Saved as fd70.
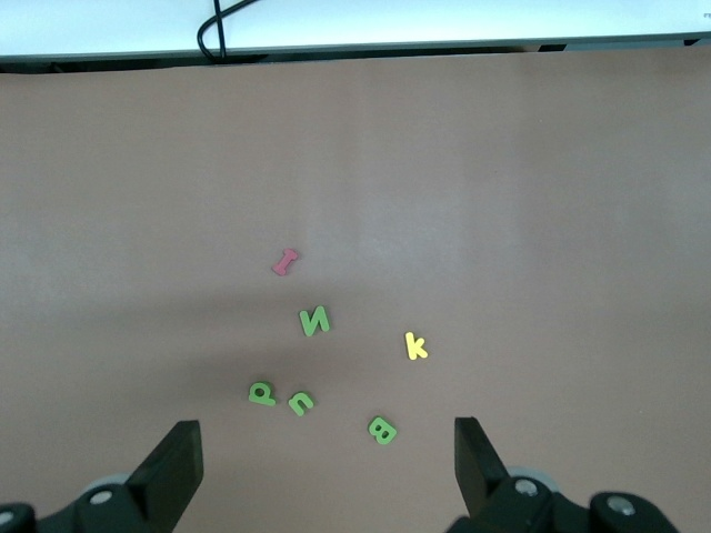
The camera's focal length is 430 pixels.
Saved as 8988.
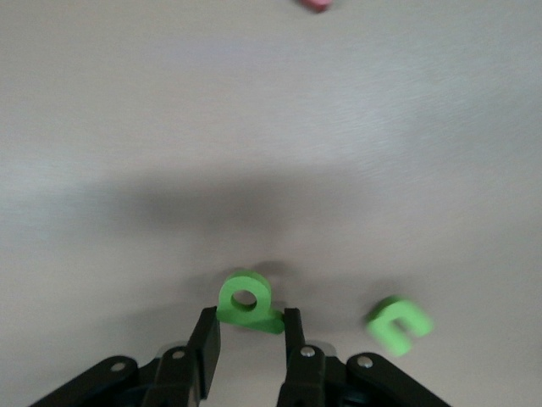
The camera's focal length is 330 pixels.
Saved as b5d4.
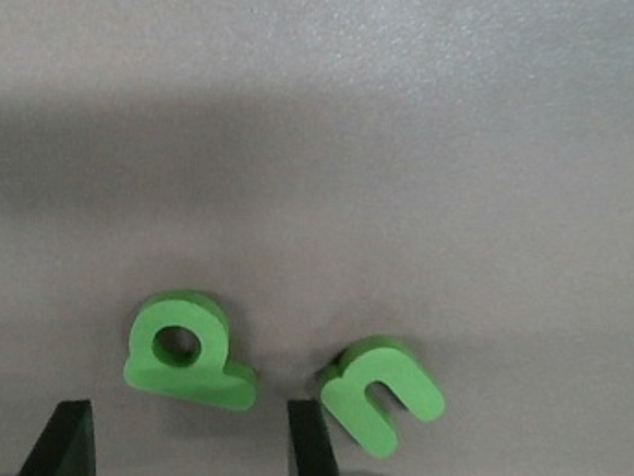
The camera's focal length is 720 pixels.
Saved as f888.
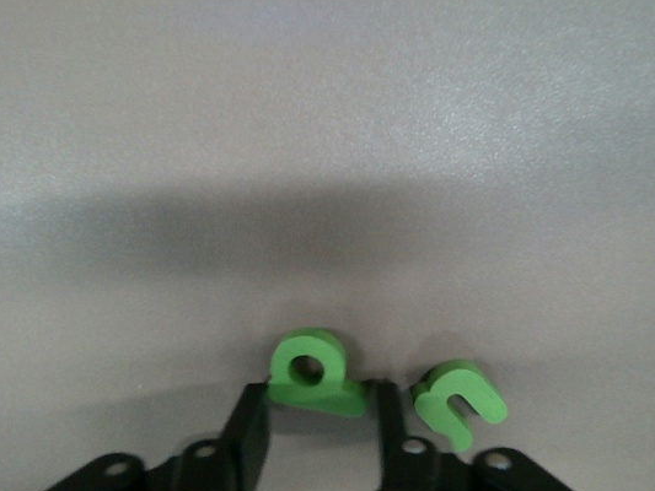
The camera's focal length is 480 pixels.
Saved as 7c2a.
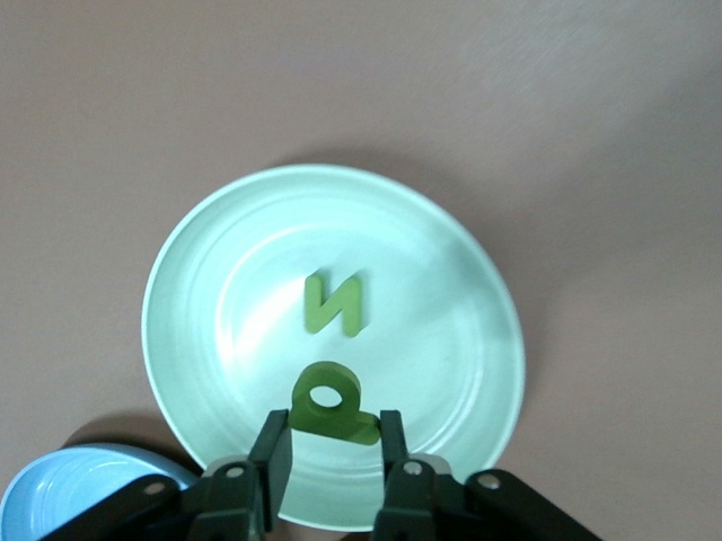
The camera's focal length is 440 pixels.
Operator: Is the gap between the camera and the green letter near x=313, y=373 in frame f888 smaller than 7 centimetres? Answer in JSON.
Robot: {"result": false}
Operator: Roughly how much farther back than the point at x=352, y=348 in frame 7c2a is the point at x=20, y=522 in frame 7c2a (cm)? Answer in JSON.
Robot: {"result_cm": 6.9}
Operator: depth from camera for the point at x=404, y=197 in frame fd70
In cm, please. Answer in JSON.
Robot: {"result_cm": 52.3}
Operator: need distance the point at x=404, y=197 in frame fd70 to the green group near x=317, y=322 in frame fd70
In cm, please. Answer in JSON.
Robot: {"result_cm": 18.5}
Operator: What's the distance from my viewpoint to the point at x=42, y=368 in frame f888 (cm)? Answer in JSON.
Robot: {"result_cm": 16.6}
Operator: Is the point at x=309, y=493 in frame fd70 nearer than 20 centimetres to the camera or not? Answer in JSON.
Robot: {"result": false}
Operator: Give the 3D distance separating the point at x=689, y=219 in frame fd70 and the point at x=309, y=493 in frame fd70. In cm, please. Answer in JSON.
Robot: {"result_cm": 58.5}
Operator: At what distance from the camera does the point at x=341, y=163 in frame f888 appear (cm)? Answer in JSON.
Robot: {"result_cm": 14.7}
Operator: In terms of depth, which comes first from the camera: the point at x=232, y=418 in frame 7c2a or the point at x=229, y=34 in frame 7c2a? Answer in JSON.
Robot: {"result": "point at x=229, y=34 in frame 7c2a"}
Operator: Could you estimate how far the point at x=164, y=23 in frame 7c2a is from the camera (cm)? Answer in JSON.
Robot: {"result_cm": 22.1}
